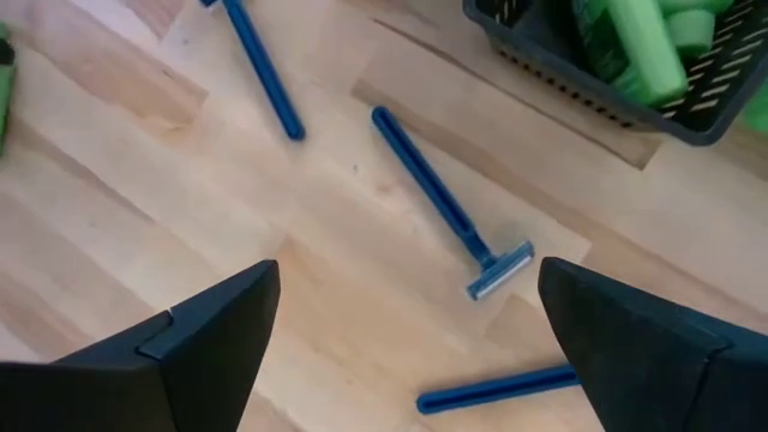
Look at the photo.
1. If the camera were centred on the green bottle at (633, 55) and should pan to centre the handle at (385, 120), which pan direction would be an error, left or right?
right
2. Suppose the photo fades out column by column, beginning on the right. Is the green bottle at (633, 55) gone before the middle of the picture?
yes
